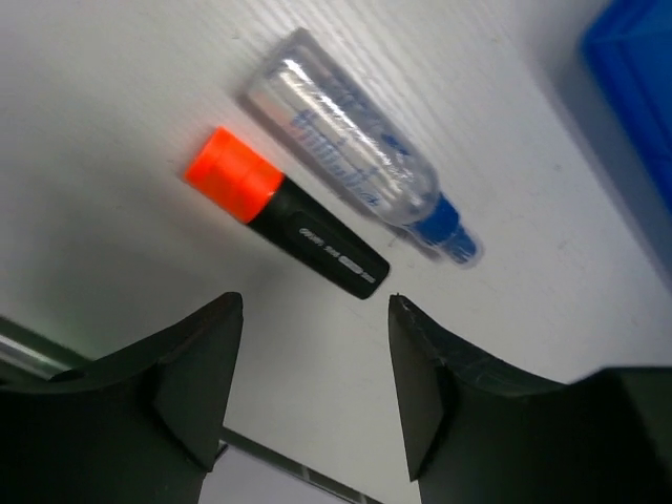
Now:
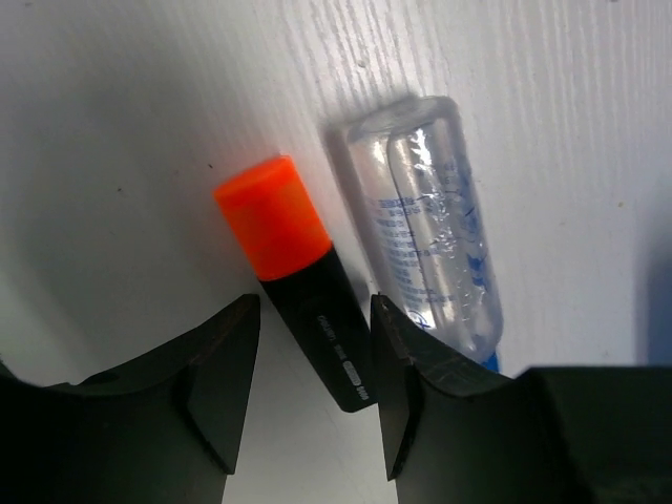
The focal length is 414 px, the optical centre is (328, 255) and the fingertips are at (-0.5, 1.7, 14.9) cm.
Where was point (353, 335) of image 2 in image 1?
[337, 234]
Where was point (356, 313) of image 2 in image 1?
[329, 217]
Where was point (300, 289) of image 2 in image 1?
[276, 216]
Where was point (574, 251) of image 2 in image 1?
[480, 95]
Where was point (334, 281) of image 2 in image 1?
[301, 200]
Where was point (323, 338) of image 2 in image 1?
[313, 245]
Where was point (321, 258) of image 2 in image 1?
[280, 187]
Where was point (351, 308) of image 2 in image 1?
[323, 214]
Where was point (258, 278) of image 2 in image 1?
[242, 222]
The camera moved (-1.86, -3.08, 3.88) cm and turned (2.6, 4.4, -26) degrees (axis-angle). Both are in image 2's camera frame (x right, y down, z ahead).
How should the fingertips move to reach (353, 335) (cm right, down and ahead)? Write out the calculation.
Same point in image 1: (337, 234)
Lens distortion: small
Without the rotation = (337, 234) rotated by (-2.6, -4.4, 26) degrees = (310, 251)
Shift in y = 251 - 335 = -84 px
Pixels from centre = 251 - 255 = -4 px
Depth = (focal length * move down - pixels from centre * move ahead) / shift = (414 * (-3.08) - (-4) * 3.88) / (-84) = (-1275.12 - (-15.52)) / (-84) = -1259.6 / (-84) = 15.0 cm
Right of the camera = (x - centre x) * depth / focal length = (353 - 328) * 15.0 / 414 = 0.9 cm
Down from the camera = (y - centre y) * depth / focal length = (335 - 255) * 15.0 / 414 = 2.9 cm
Offset = (right, down, depth) - fingertips = (0.9, 2.9, 15.0) - (-0.5, 1.7, 14.9) = (1.4, 1.2, 0.1) cm
Between the fingers? yes
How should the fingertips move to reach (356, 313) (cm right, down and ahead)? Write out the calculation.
Same point in image 1: (329, 217)
Lens distortion: small
Without the rotation = (329, 217) rotated by (-2.6, -4.4, 26) degrees = (311, 232)
Shift in y = 232 - 313 = -81 px
Pixels from centre = 232 - 255 = -23 px
Depth = (focal length * move down - pixels from centre * move ahead) / shift = (414 * (-3.08) - (-23) * 3.88) / (-81) = (-1275.12 - (-89.24)) / (-81) = -1185.88 / (-81) = 14.6 cm
Right of the camera = (x - centre x) * depth / focal length = (356 - 328) * 14.6 / 414 = 1.0 cm
Down from the camera = (y - centre y) * depth / focal length = (313 - 255) * 14.6 / 414 = 2.0 cm
Offset = (right, down, depth) - fingertips = (1.0, 2.0, 14.6) - (-0.5, 1.7, 14.9) = (1.5, 0.3, -0.3) cm
Between the fingers? yes
